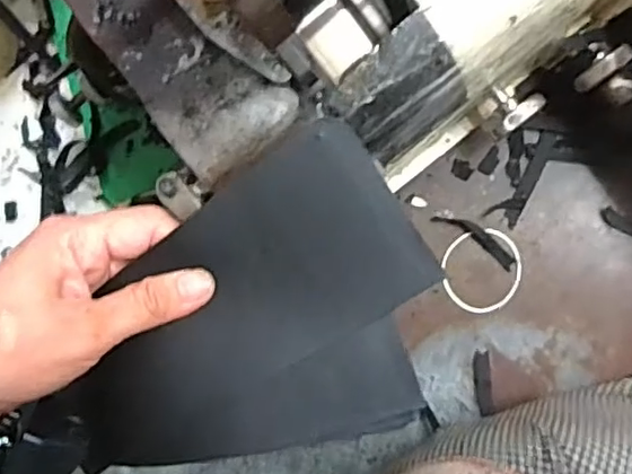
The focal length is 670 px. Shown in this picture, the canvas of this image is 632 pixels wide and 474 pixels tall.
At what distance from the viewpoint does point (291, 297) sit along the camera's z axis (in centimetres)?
29.2

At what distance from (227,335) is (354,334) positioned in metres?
0.057

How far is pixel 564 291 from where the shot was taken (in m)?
0.434

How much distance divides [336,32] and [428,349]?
0.213 meters

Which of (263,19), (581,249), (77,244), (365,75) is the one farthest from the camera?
(581,249)

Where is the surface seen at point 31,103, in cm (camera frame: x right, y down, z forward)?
(-19.9, -9.3, 46.9)

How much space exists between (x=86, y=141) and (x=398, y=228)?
0.871ft

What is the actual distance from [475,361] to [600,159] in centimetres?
15.2

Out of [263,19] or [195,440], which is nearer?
[263,19]

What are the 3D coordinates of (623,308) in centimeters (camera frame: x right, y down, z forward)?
(19.6, 4.6, 43.1)

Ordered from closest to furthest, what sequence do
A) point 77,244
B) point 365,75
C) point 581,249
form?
point 77,244, point 365,75, point 581,249

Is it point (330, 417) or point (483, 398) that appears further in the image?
point (483, 398)

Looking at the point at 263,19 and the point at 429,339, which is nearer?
the point at 263,19

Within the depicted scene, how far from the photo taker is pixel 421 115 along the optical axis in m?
0.331

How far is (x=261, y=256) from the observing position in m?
0.291

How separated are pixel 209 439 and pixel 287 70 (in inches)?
6.63

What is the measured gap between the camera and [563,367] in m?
0.434

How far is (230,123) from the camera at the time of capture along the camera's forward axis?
1.026 feet

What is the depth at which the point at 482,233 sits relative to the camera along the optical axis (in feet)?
1.432

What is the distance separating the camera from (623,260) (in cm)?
42.9

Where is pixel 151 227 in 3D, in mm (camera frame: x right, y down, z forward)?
(-72, -4, 294)

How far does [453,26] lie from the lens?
30.9 centimetres

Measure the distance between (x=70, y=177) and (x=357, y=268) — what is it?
0.262 meters
